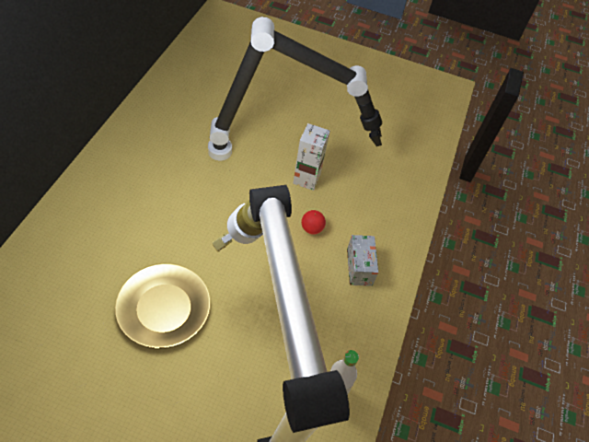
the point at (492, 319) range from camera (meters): 2.32
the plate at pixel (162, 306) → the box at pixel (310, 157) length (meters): 0.58
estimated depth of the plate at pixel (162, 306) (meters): 1.48
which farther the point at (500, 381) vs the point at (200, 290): point at (500, 381)
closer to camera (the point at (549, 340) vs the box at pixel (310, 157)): box at pixel (310, 157)
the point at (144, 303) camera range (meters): 1.48
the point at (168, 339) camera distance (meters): 1.42
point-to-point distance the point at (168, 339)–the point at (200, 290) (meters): 0.15
